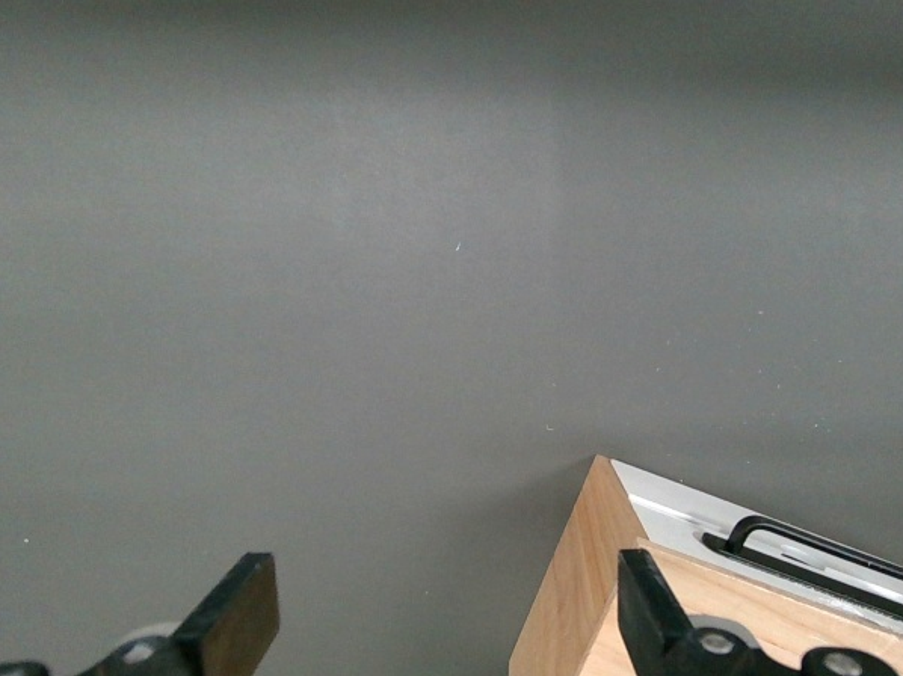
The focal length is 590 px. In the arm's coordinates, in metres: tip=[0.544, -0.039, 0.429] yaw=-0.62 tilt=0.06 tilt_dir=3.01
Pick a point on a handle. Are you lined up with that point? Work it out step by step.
Handle: pixel (856, 557)
Going straight down, the gripper lands at: (500, 378)
Offset right in the image ≈ 0.279 m
Offset up in the image ≈ -0.122 m
Image right, in the arm's axes = (cos(yaw), sin(yaw)) = (cos(-0.62), sin(-0.62)) = (0.814, -0.581)
Image up, in the arm's axes = (-sin(yaw), cos(yaw)) = (0.581, 0.814)
Move = offset right * image right + offset up * image up = 0.279 * (0.814, -0.581) + (-0.122) * (0.581, 0.814) = (0.156, -0.261) m
New position = tip + move = (0.544, -0.039) + (0.156, -0.261) = (0.700, -0.300) m
Length of the move = sqrt(0.156^2 + (-0.261)^2) = 0.304 m
Lined up (within 0.02 m)? 0.304 >= 0.02, so no
